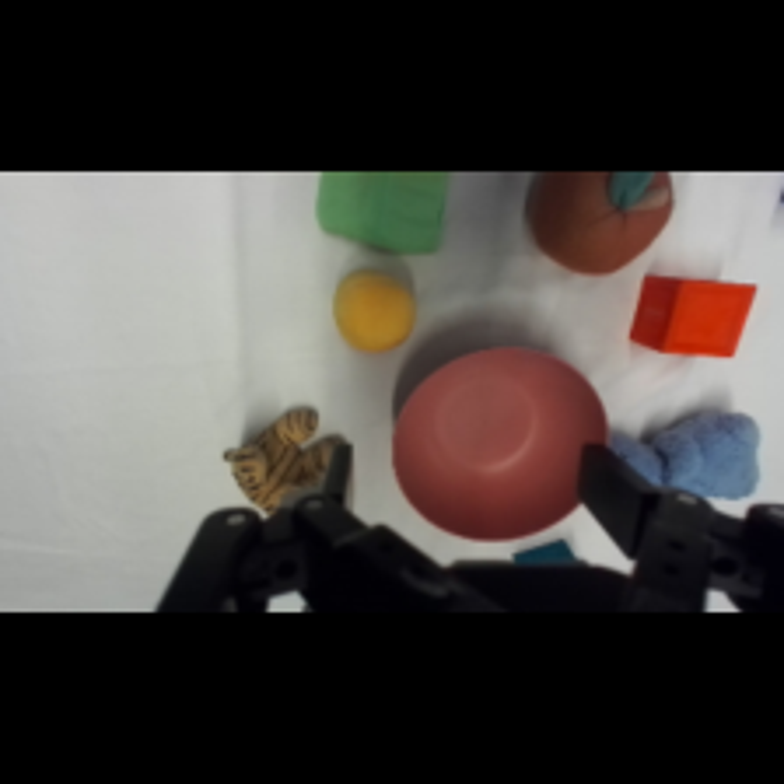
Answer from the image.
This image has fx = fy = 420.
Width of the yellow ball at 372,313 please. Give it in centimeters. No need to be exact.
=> Close to 6 centimeters.
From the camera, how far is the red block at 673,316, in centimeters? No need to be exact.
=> The depth is 33 centimeters.
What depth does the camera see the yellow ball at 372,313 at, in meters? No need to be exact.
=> Close to 0.31 meters.
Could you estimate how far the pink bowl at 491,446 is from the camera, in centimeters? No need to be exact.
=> It's about 41 centimeters away.
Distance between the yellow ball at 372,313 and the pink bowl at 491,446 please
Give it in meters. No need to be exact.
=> 0.19 meters
